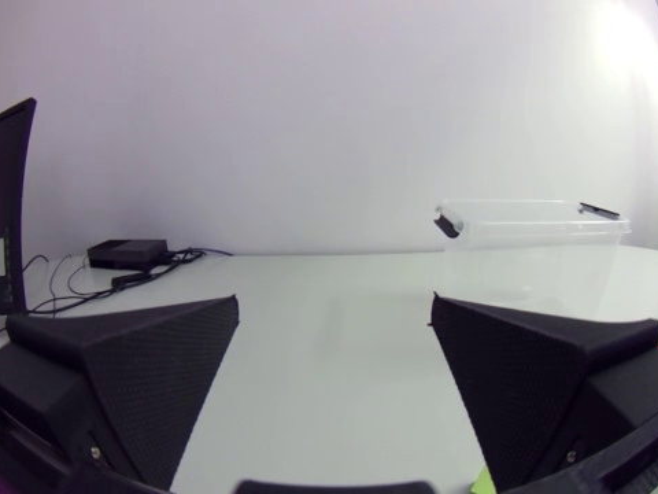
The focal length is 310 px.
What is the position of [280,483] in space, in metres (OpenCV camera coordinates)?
(-0.042, 0.202, 0.206)

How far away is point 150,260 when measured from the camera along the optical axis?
28.07 inches

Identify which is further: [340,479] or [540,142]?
[540,142]

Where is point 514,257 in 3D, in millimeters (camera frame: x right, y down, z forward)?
(319, 23, 467)

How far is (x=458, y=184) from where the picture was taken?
2.454ft

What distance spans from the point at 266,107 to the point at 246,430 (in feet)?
2.294

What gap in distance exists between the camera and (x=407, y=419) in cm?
27.6

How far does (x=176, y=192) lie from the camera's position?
31.28 inches

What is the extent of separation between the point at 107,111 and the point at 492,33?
3.818 feet

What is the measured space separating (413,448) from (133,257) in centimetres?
75.7

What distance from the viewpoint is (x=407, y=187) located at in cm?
75.9

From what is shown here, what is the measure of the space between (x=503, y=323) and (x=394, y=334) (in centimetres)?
39.0

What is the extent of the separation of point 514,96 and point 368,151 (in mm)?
447

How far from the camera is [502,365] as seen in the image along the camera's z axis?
6.3 cm

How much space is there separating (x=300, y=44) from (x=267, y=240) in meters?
0.523

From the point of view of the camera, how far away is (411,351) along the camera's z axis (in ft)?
1.274

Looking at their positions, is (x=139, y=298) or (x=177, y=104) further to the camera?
(x=177, y=104)

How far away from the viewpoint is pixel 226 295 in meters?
0.582

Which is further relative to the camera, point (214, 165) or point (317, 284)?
point (214, 165)

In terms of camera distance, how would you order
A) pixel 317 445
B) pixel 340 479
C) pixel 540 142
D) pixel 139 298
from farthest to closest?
1. pixel 540 142
2. pixel 139 298
3. pixel 317 445
4. pixel 340 479

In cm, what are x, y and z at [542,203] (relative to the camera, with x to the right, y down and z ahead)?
(37.5, -6.9, 45.0)

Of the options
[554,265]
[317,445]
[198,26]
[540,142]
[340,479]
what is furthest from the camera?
[540,142]

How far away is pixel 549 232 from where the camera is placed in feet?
0.968
